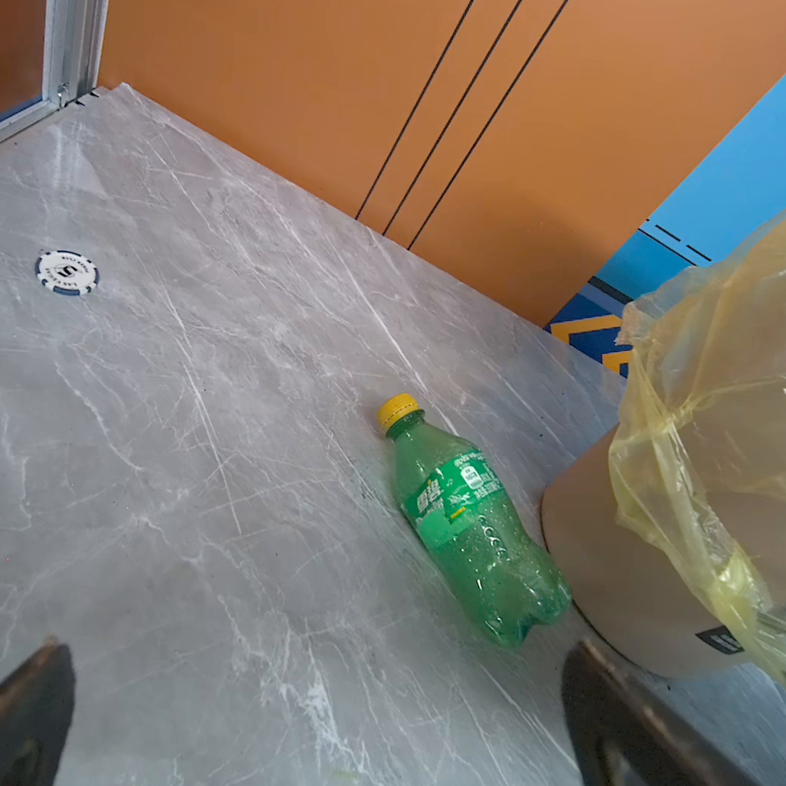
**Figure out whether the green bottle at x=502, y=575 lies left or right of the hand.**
Right

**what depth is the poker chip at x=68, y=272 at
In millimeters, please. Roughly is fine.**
354 mm

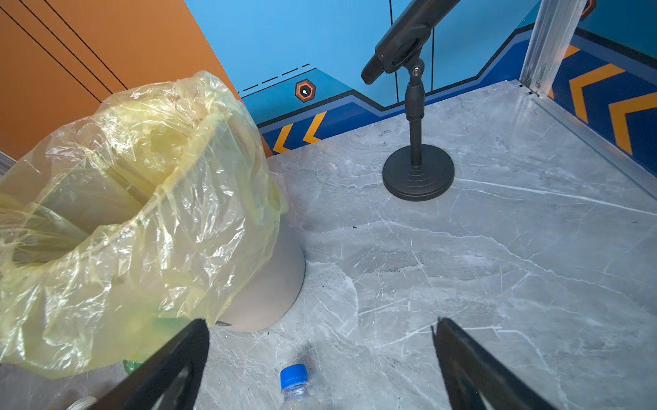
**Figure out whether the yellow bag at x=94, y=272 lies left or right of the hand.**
Left

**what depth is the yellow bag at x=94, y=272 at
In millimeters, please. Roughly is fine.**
136 mm

